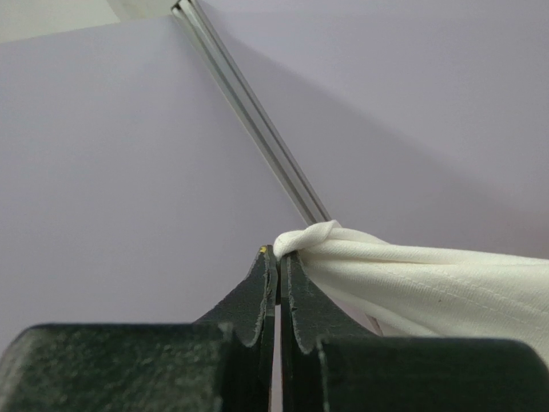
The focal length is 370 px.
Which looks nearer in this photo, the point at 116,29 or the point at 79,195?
the point at 79,195

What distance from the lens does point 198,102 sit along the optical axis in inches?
21.52

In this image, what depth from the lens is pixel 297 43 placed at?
0.524 m

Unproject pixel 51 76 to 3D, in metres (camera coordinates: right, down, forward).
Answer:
(-0.244, -0.142, 0.409)

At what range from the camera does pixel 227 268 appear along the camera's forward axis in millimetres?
501

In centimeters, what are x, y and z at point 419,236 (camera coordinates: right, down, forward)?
(23.3, 4.9, 59.1)

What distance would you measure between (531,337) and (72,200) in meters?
0.400

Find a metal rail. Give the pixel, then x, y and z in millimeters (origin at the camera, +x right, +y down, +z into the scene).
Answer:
[272, 138], at (-3, -110, 604)

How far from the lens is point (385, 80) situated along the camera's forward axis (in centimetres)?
49.5

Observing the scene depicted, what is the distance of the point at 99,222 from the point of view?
0.401m

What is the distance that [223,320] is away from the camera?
7.5 cm

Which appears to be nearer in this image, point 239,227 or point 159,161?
point 159,161

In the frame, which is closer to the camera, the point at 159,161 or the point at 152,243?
the point at 152,243

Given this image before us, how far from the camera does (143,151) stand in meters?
0.461

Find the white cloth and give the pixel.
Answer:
(469, 292)

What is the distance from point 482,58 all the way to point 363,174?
0.220 metres

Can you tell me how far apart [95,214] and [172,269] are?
4.17 inches

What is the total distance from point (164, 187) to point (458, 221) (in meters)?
0.424

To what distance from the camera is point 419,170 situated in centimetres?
53.6
